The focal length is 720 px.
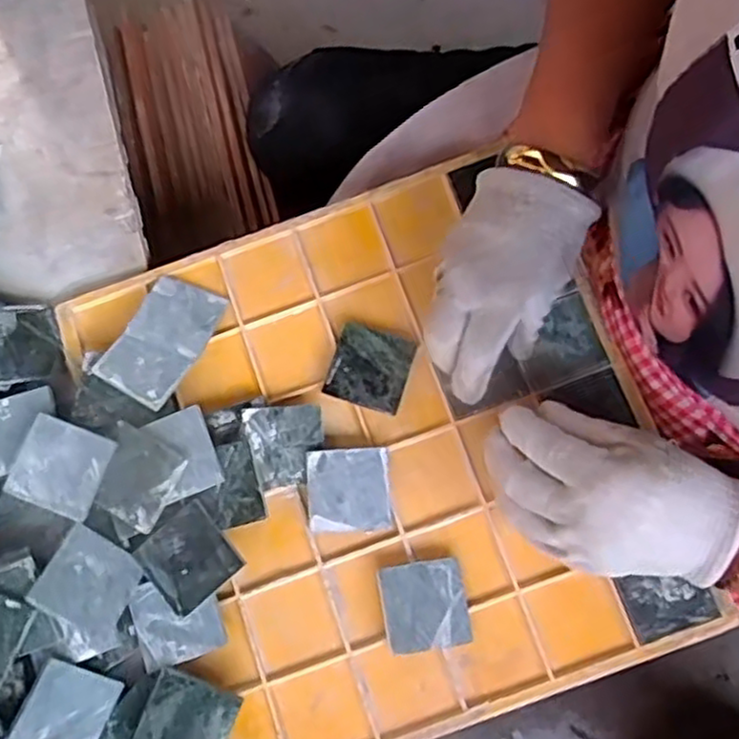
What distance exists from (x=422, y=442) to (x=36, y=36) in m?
0.39

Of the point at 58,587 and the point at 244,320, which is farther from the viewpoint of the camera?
the point at 244,320

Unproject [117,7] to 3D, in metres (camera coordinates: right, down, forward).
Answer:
(-0.375, -0.539, 1.077)

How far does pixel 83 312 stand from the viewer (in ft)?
1.52

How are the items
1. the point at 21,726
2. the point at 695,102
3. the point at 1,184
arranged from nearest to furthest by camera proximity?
the point at 695,102 → the point at 21,726 → the point at 1,184

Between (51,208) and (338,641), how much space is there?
336 mm

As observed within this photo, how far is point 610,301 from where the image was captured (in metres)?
0.42

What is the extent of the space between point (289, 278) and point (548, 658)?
0.28 m

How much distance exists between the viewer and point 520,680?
0.42 m

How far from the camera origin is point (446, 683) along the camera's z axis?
41.9 cm

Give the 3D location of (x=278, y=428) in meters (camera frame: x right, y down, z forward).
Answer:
(-0.055, 0.035, 0.435)

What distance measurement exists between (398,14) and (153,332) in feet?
2.52

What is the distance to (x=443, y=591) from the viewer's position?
16.43 inches

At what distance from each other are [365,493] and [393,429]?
0.04m

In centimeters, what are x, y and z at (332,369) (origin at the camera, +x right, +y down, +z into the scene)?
(-2.3, 0.0, 44.4)

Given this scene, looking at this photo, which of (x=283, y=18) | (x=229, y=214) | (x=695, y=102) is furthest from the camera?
(x=283, y=18)

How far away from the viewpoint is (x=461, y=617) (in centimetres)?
41.6

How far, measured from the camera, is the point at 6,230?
0.48 meters

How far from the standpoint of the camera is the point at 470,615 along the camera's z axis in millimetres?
424

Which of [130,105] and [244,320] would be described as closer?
[244,320]

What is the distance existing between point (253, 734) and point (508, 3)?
96.6 cm

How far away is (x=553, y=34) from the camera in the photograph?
39.2 centimetres
